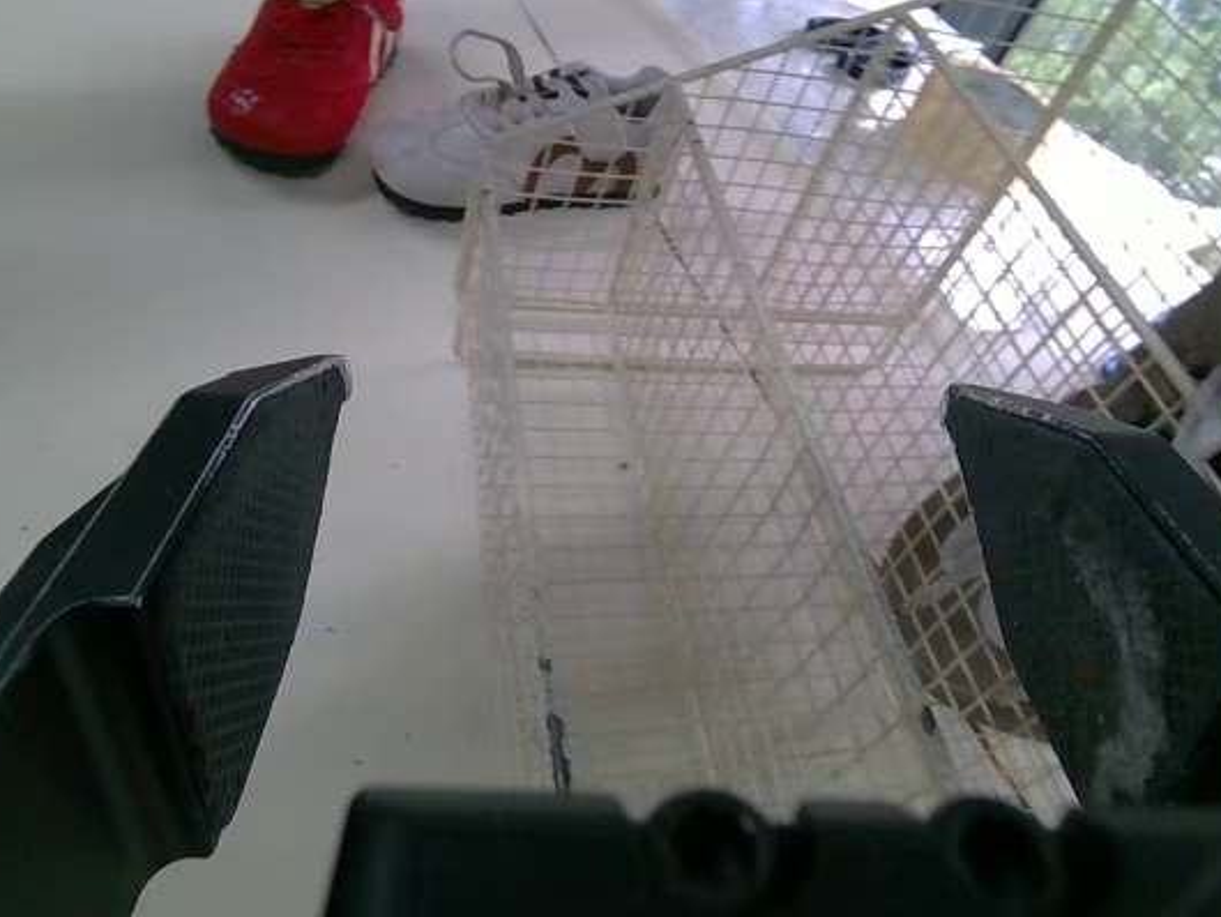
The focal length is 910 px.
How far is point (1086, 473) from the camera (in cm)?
7.4
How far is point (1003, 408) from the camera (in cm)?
9.2
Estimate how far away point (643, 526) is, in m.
0.33
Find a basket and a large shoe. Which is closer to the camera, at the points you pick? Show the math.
Basket: at (627, 397), depth ≈ 37.7 cm
Large shoe: at (291, 93), depth ≈ 43.6 cm
Comparison: 37.7 < 43.6
Answer: basket
